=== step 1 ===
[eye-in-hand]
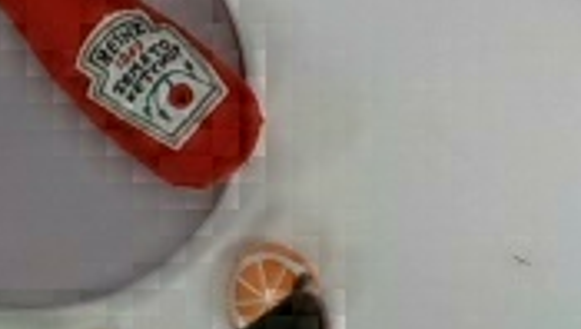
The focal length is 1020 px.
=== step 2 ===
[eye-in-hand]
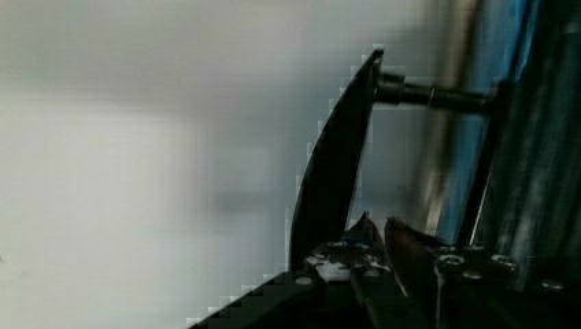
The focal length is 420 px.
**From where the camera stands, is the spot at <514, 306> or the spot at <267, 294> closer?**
the spot at <514, 306>

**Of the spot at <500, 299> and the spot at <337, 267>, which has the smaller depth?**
the spot at <500, 299>

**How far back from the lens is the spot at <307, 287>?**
approx. 113 mm

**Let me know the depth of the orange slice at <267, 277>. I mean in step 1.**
approx. 593 mm

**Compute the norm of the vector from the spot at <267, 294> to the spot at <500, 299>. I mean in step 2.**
approx. 55 mm

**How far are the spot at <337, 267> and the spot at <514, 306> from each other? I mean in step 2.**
approx. 48 mm

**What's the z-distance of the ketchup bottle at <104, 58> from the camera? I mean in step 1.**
approx. 536 mm

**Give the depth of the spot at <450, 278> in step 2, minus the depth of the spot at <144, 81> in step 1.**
-419 mm

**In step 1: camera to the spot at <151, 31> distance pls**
approx. 539 mm

